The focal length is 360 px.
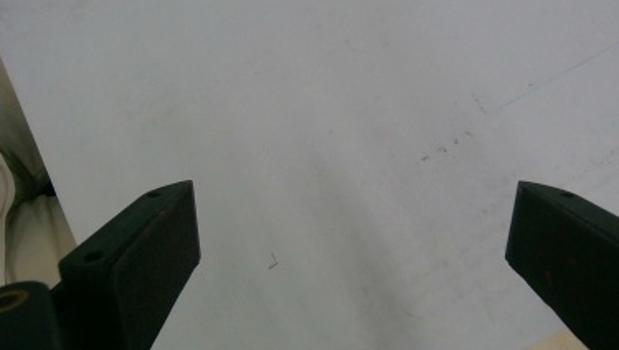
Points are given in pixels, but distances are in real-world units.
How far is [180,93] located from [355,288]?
0.536 ft

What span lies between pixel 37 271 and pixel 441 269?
1.165 ft

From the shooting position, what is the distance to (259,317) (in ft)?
0.680

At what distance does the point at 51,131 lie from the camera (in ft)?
0.773

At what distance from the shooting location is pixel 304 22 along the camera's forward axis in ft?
0.772

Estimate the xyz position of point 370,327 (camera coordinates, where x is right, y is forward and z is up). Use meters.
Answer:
(0.035, 0.202, -0.087)

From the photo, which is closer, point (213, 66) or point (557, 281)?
point (557, 281)

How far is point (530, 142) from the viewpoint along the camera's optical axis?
214 millimetres

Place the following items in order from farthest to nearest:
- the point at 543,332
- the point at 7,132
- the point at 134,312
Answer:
the point at 7,132, the point at 543,332, the point at 134,312

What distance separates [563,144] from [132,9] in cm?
29.1

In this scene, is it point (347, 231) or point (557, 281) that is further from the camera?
point (347, 231)

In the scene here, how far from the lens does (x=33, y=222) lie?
0.357 meters

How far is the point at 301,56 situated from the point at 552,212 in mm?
184

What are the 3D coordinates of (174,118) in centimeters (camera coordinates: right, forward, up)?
(-8.6, 23.1, 3.6)

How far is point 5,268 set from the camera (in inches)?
13.11

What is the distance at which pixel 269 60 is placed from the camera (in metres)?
0.233

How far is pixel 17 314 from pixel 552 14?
292 mm

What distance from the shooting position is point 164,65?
0.237 meters

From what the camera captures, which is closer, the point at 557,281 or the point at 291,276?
the point at 557,281

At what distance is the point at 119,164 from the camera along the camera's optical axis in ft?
0.750

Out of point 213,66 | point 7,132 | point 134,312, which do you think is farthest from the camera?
point 7,132

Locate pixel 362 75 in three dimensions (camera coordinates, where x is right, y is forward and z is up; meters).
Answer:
(0.034, 0.227, 0.063)

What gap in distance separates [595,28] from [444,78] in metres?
0.102
